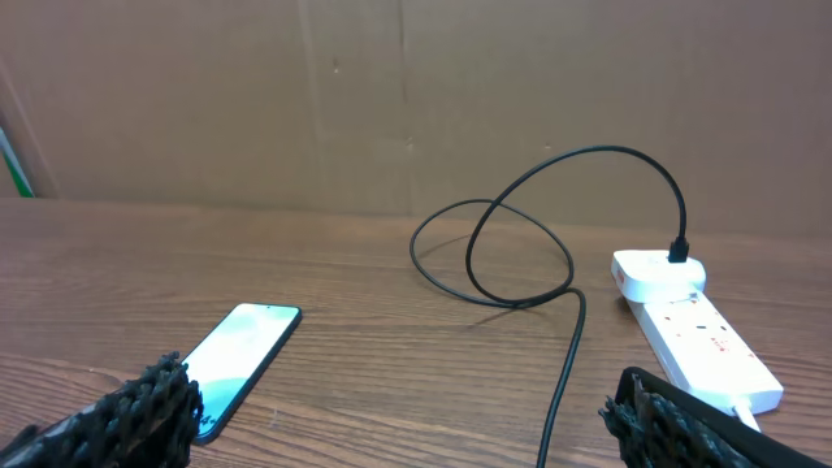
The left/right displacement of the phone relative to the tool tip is sixteen centimetres to the left.
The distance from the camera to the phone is thirty-seven centimetres.
